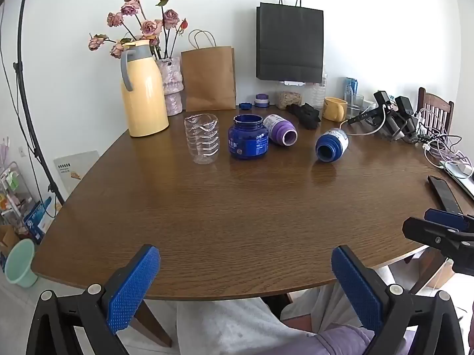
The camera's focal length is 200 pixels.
Q: If the dark blue jar @ 247,135 tows the yellow mug @ 335,108 behind it, which way is the pair heading in the image, left or right?
A: left
Q: Split the photo with one vertical cut so the dark blue jar @ 247,135 and the yellow mug @ 335,108 land in different parts: is the yellow mug @ 335,108 in the right or left part?
A: right
